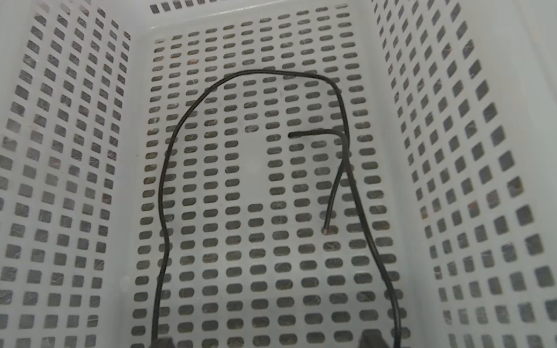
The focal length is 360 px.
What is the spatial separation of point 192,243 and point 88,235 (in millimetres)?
67

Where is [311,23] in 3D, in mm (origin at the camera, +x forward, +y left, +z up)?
(289, -26, 115)

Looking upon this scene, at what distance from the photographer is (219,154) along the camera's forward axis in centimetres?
26.2

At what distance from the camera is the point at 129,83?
28.7 cm

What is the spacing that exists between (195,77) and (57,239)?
150 mm

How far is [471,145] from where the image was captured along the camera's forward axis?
16.7 cm

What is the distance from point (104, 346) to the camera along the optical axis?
223mm

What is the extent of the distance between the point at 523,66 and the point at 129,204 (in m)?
0.240

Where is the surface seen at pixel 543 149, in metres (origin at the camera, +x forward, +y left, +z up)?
(0.134, -0.094, 0.008)

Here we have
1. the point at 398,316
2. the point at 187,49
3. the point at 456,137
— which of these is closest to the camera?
the point at 456,137

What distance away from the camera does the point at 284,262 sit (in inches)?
9.11

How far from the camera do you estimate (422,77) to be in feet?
0.673

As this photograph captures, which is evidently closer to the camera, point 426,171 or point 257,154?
point 426,171

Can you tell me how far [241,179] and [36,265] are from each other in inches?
5.10

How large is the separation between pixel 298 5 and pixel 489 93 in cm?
18.9

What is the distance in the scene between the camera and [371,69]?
0.265m

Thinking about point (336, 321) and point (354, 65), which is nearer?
point (336, 321)

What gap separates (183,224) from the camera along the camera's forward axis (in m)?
0.248

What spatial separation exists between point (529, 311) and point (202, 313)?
168mm

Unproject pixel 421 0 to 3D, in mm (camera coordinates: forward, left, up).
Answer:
(201, -79, 90)

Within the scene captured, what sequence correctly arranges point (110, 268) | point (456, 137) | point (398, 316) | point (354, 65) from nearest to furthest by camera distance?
point (456, 137), point (398, 316), point (110, 268), point (354, 65)

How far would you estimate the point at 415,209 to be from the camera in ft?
0.719

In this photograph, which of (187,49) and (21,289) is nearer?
(21,289)
